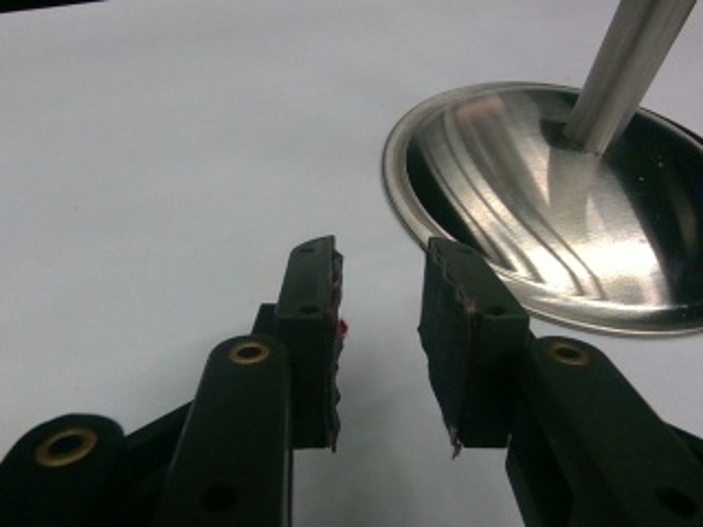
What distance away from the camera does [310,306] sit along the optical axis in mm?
77

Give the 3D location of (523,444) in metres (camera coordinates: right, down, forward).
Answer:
(0.025, 0.027, 0.071)

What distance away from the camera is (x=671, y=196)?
0.178m

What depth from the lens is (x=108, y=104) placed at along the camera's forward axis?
0.216 metres

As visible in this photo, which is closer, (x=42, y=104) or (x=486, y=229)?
(x=486, y=229)

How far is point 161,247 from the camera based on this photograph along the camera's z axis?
0.159m

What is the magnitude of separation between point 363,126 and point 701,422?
0.159m

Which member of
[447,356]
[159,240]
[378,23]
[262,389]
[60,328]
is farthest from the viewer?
[378,23]

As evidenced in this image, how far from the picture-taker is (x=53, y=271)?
0.150 metres

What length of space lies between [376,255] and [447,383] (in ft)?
0.264

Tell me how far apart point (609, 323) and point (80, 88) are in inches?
9.61

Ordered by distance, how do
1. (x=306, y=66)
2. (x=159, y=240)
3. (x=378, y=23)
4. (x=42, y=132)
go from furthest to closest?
(x=378, y=23), (x=306, y=66), (x=42, y=132), (x=159, y=240)

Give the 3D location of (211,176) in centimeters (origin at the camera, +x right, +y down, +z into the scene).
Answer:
(-5.4, -3.4, 18.5)

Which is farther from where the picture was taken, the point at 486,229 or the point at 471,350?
the point at 486,229

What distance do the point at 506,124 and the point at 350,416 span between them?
14.7cm

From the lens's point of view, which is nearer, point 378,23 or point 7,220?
point 7,220

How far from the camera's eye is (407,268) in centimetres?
15.8

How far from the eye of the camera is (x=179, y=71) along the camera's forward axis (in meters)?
0.239

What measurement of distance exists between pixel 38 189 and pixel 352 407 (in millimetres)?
145

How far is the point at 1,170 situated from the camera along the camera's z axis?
182 mm

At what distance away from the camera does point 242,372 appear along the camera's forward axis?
2.63 inches

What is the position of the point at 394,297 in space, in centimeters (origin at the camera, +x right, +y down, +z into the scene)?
(1.3, 1.1, 15.0)

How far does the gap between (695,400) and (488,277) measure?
89mm
